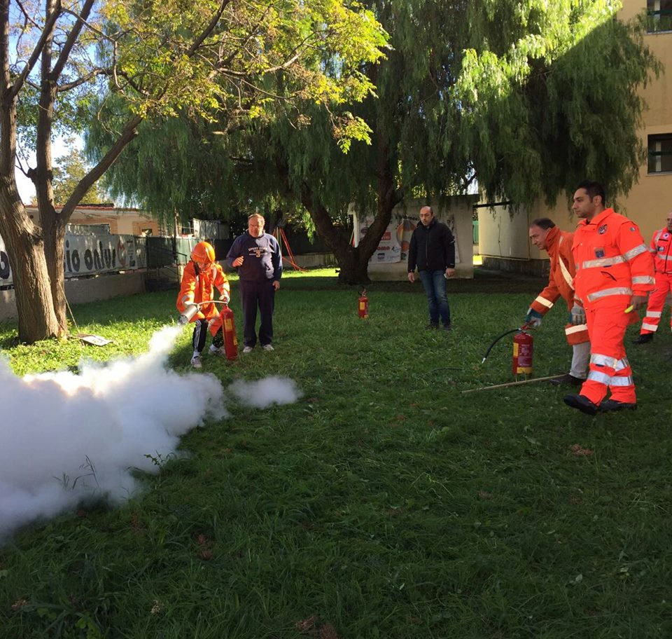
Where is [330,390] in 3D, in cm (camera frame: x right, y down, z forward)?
(-6, 72, 565)

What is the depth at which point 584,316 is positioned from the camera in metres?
5.18

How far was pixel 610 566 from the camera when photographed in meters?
2.60

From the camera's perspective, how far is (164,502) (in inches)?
128

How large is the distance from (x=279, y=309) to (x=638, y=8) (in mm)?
14790

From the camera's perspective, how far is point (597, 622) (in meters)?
2.25

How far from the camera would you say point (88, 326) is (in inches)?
420

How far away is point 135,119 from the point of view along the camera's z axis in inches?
342

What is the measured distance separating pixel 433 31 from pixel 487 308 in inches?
291

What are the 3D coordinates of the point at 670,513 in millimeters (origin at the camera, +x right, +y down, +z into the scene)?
(1843, 1069, 3053)

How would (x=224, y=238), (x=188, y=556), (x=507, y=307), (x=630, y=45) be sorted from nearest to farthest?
(x=188, y=556) → (x=507, y=307) → (x=630, y=45) → (x=224, y=238)

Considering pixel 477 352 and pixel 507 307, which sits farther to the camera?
pixel 507 307

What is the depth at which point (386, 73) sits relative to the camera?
14188mm

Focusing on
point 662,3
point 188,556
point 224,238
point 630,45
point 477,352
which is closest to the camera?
point 188,556

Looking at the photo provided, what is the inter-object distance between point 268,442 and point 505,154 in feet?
38.8

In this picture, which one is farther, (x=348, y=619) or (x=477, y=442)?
(x=477, y=442)

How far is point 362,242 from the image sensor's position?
60.1ft

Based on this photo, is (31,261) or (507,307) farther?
(507,307)

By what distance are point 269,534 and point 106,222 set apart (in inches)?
1285

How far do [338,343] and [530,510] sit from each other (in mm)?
5091

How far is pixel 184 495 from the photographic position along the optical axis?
3.33 meters

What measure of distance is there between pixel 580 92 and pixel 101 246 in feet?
44.8

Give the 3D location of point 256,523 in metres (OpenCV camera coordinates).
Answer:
(-0.44, 1.12, 3.04)
